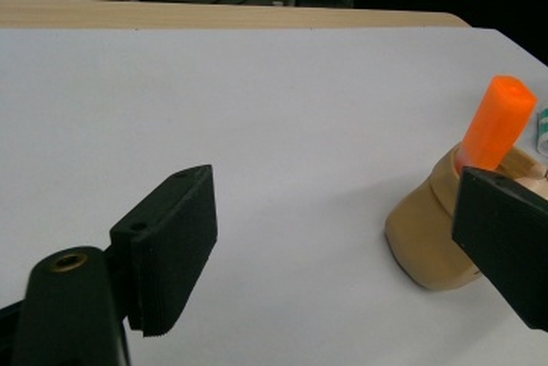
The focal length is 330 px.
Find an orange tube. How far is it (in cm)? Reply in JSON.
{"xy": [507, 104], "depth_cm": 14.4}
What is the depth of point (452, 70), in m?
0.442
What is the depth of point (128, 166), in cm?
22.3
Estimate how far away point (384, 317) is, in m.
0.202
